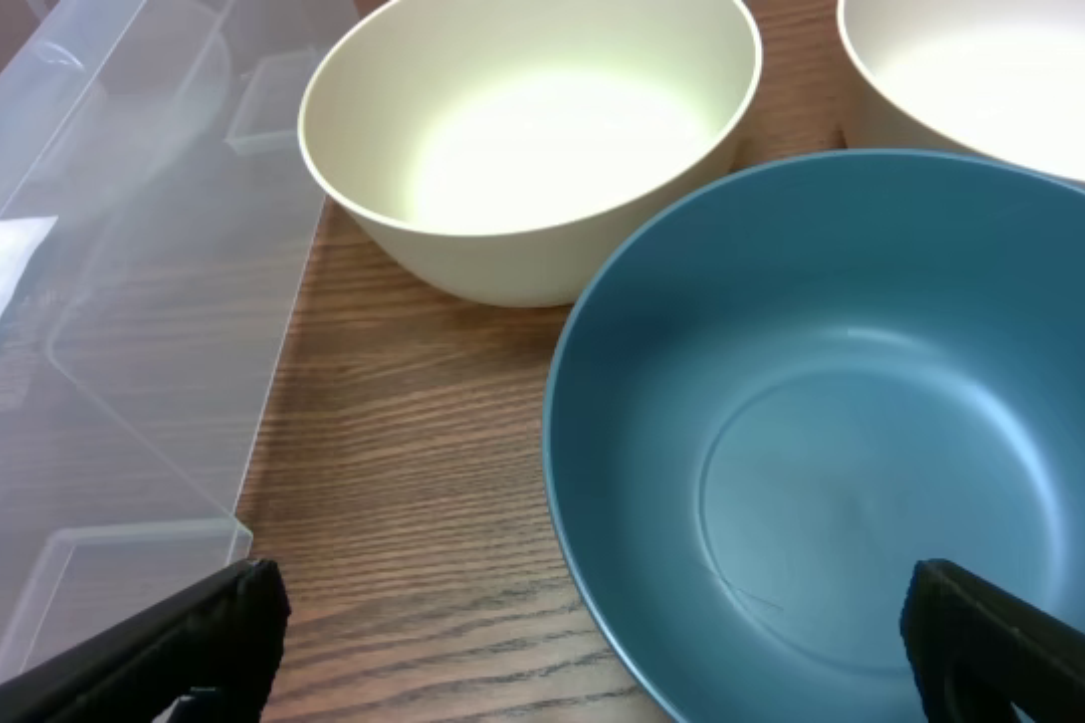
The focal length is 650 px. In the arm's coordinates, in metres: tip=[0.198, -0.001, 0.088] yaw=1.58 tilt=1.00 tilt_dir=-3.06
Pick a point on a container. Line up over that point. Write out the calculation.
Container: pixel (137, 197)
Going straight down, the gripper lands at: (603, 636)
Offset right in the image ≈ -0.119 m
Offset up in the image ≈ 0.103 m
Image right, in the arm's axes = (cos(yaw), sin(yaw)) = (cos(1.58), sin(1.58)) = (-0.009, 1.000)
Image up, in the arm's axes = (-sin(yaw), cos(yaw)) = (-1.000, -0.009)
Move = offset right · image right + offset up · image up = -0.119 · (-0.009, 1.000) + 0.103 · (-1.000, -0.009) = (-0.102, -0.120) m
Goal = tip + move = (0.198, -0.001) + (-0.102, -0.120) = (0.096, -0.121) m
Distance to move = √((-0.102)² + (-0.120)²) = 0.157 m
Lined up to begin with (within 0.02 m)? 0.157 ≥ 0.02, so no
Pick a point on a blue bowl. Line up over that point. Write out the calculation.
Blue bowl: pixel (893, 372)
Going straight down, the gripper lands at: (603, 636)
Offset right in the image ≈ 0.091 m
Offset up in the image ≈ 0.091 m
Image right, in the arm's axes = (cos(yaw), sin(yaw)) = (cos(1.58), sin(1.58)) = (-0.009, 1.000)
Image up, in the arm's axes = (-sin(yaw), cos(yaw)) = (-1.000, -0.009)
Move = offset right · image right + offset up · image up = 0.091 · (-0.009, 1.000) + 0.091 · (-1.000, -0.009) = (-0.092, 0.090) m
Goal = tip + move = (0.198, -0.001) + (-0.092, 0.090) = (0.106, 0.089) m
Distance to move = √((-0.092)² + 0.090²) = 0.129 m
Lined up to begin with (within 0.02 m)? 0.129 ≥ 0.02, so no
